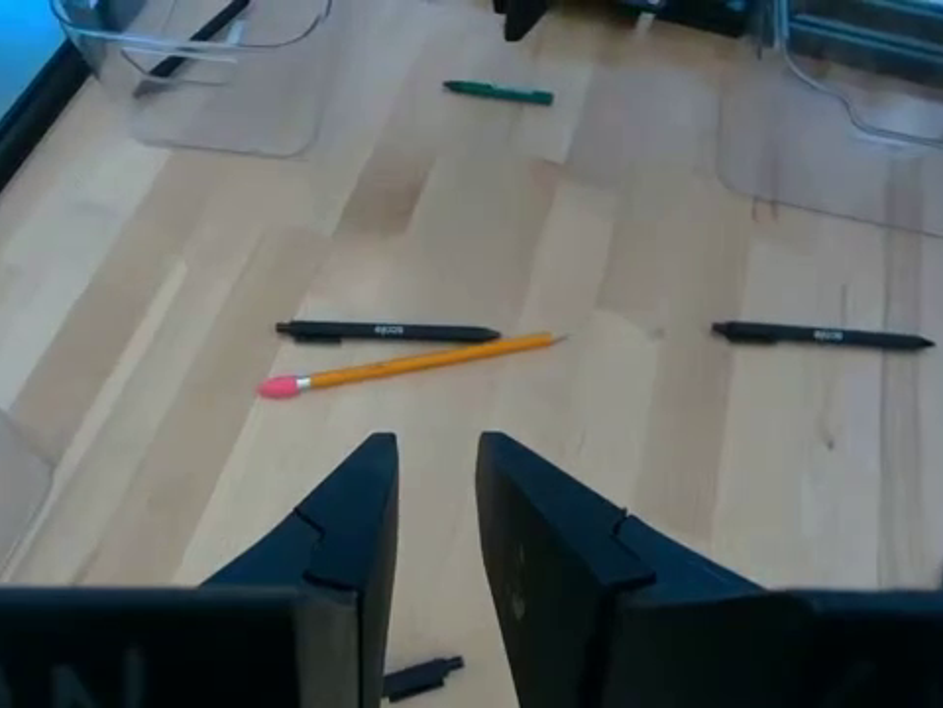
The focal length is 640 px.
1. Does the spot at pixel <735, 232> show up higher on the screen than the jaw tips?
Yes.
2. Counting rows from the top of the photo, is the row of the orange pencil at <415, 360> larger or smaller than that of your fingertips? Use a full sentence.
The row number is smaller for the orange pencil at <415, 360>.
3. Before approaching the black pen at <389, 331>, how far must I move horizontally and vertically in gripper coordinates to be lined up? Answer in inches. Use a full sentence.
The in-plane displacement from the gripper axis to the black pen at <389, 331> amounts to 0.2 inches left and 2.7 inches down.
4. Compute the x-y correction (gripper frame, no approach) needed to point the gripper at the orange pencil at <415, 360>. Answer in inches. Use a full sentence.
The alignment correction needed for the orange pencil at <415, 360> in the gripper's frame is 0.5 inches right and 3.3 inches down.
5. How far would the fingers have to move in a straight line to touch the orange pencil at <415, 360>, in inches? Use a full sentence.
The Euclidean distance from the gripper fingertips to the orange pencil at <415, 360> is 11.7 inches.
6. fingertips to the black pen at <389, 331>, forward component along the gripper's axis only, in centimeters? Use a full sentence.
The along-axis distance from the fingertips to the black pen at <389, 331> works out to 29.8 centimeters.
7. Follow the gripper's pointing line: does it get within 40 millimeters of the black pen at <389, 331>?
no
